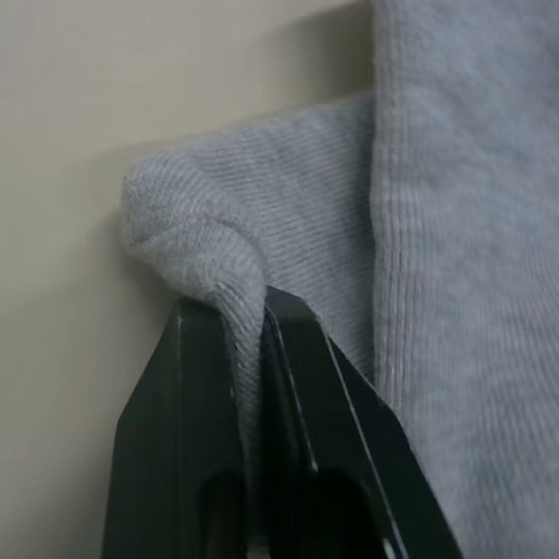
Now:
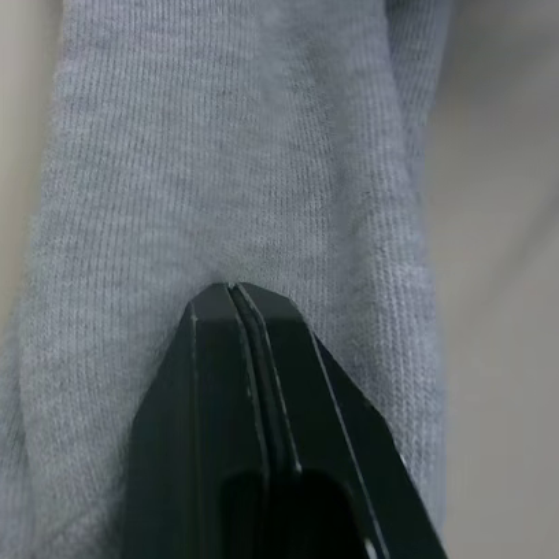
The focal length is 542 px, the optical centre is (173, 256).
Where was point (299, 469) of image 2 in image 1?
on the gripper
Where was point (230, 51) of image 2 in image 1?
out of view
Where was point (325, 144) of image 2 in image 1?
out of view
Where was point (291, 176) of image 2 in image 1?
out of view
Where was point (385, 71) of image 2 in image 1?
out of view
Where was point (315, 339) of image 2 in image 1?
on the gripper
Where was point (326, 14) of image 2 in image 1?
out of view
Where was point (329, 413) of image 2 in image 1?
on the gripper
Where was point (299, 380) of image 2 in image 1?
on the gripper
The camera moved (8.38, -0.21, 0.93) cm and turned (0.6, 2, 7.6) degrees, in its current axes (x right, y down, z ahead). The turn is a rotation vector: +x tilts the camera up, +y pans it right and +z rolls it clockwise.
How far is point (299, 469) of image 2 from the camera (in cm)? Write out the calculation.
Match in image 1: it moves with the camera, so can't triangulate
Estimated depth ≈ 5.8 cm
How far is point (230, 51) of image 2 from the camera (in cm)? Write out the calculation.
Match in image 1: out of view, so can't triangulate
Estimated depth ≈ 10.5 cm
